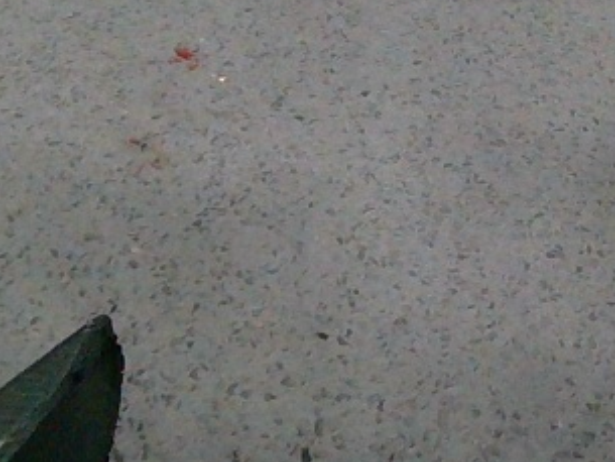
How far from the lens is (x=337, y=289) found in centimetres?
23.0

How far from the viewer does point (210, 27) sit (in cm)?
30.2

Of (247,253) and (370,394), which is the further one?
(247,253)

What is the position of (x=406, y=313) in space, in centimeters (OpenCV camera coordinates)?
(2.8, 2.3, 22.4)

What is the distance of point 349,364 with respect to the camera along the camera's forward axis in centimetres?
21.5

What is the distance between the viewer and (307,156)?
0.857 feet

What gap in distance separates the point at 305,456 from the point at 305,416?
0.035ft

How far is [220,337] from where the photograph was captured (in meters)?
0.220

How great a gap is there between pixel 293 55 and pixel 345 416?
0.463ft

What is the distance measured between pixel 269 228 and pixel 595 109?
12.5cm

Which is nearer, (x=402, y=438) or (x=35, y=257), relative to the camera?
(x=402, y=438)

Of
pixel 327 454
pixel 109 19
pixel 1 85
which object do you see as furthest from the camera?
pixel 109 19

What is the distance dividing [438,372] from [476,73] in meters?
0.122

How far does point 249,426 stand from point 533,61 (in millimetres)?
171

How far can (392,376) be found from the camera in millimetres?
212

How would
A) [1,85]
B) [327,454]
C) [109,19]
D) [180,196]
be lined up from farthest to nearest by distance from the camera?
[109,19] → [1,85] → [180,196] → [327,454]

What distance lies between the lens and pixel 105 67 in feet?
0.943

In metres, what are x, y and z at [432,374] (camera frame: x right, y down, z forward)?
(0.033, 0.038, 0.213)

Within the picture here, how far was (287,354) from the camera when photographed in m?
0.217

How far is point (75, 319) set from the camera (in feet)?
0.735

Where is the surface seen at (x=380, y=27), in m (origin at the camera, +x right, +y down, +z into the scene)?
(0.028, -0.078, 0.303)

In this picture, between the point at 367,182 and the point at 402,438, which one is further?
the point at 367,182

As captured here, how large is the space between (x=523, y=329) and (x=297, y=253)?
2.67 inches
